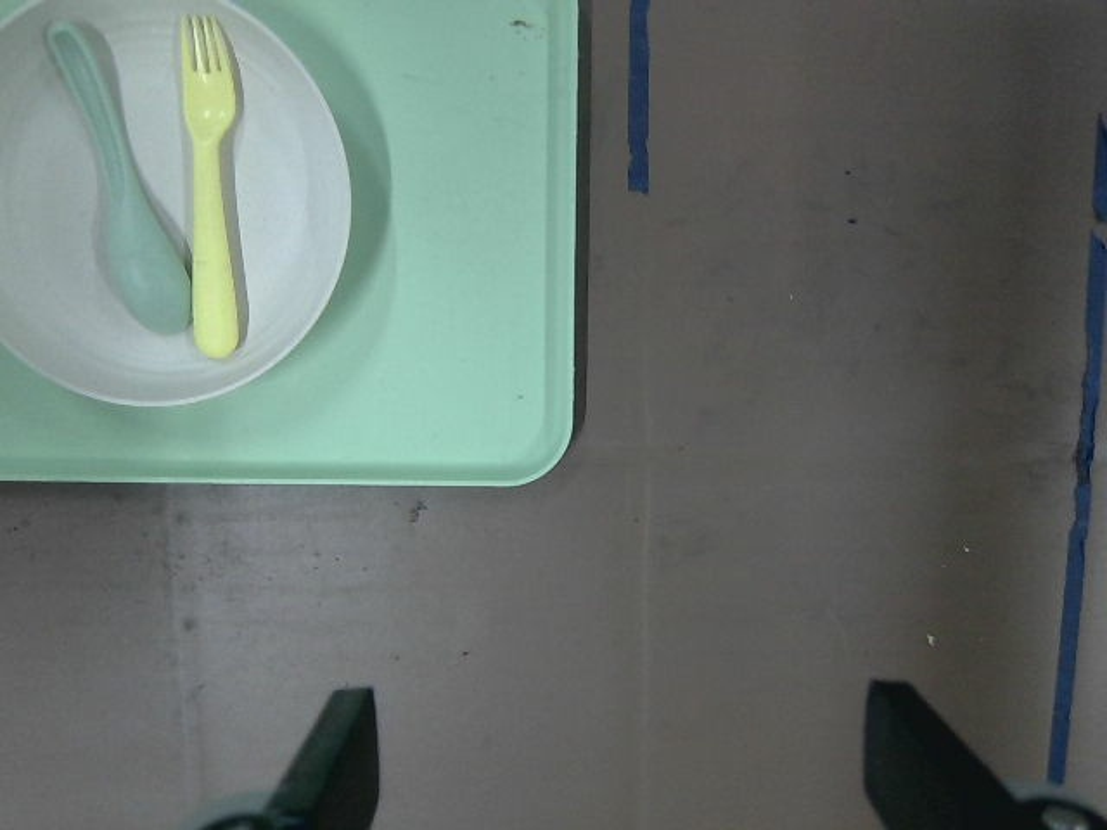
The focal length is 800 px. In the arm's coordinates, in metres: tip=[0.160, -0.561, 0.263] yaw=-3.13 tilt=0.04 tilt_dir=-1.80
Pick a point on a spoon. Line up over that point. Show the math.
Spoon: pixel (144, 260)
Going straight down, the gripper lands at: (579, 495)
Error right in the picture ≈ -0.214 m
Error up in the picture ≈ 0.126 m
Picture right, in the arm's axes = (cos(yaw), sin(yaw)) = (cos(-3.13), sin(-3.13)) = (-1.000, -0.012)
Picture up, in the arm's axes = (-sin(yaw), cos(yaw)) = (0.012, -1.000)
Move = error right × picture right + error up × picture up = -0.214 × (-1.000, -0.012) + 0.126 × (0.012, -1.000) = (0.216, -0.123) m
New position = tip + move = (0.160, -0.561) + (0.216, -0.123) = (0.376, -0.684) m
Length of the move = √(0.216² + (-0.123)²) = 0.249 m
Lined up to begin with (within 0.02 m)? 0.249 ≥ 0.02, so no
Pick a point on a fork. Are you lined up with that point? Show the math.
Fork: pixel (204, 56)
Going straight down, the gripper lands at: (579, 495)
Error right in the picture ≈ -0.174 m
Error up in the picture ≈ 0.221 m
Picture right, in the arm's axes = (cos(yaw), sin(yaw)) = (cos(-3.13), sin(-3.13)) = (-1.000, -0.012)
Picture up, in the arm's axes = (-sin(yaw), cos(yaw)) = (0.012, -1.000)
Move = error right × picture right + error up × picture up = -0.174 × (-1.000, -0.012) + 0.221 × (0.012, -1.000) = (0.177, -0.219) m
New position = tip + move = (0.160, -0.561) + (0.177, -0.219) = (0.337, -0.780) m
Length of the move = √(0.177² + (-0.219)²) = 0.282 m
Lined up (within 0.02 m)? 0.282 ≥ 0.02, so no
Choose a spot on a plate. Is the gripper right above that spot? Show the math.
Plate: pixel (66, 324)
Going straight down, the gripper lands at: (579, 495)
Error right in the picture ≈ -0.259 m
Error up in the picture ≈ 0.097 m
Picture right, in the arm's axes = (cos(yaw), sin(yaw)) = (cos(-3.13), sin(-3.13)) = (-1.000, -0.012)
Picture up, in the arm's axes = (-sin(yaw), cos(yaw)) = (0.012, -1.000)
Move = error right × picture right + error up × picture up = -0.259 × (-1.000, -0.012) + 0.097 × (0.012, -1.000) = (0.260, -0.094) m
New position = tip + move = (0.160, -0.561) + (0.260, -0.094) = (0.420, -0.655) m
Length of the move = √(0.260² + (-0.094)²) = 0.276 m
Lined up (within 0.02 m)? 0.276 ≥ 0.02, so no
